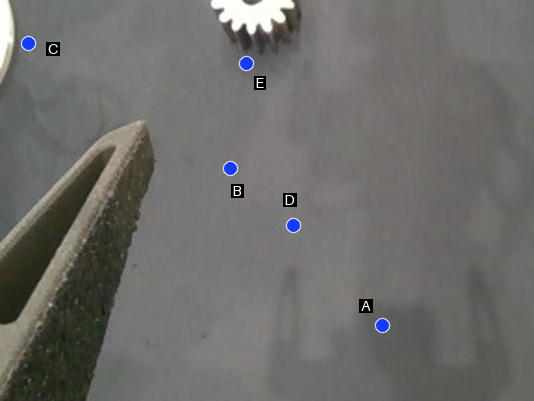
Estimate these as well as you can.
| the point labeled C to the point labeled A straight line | 0.286 m |
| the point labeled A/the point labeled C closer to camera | the point labeled A |
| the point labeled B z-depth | 0.368 m |
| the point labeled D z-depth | 0.357 m |
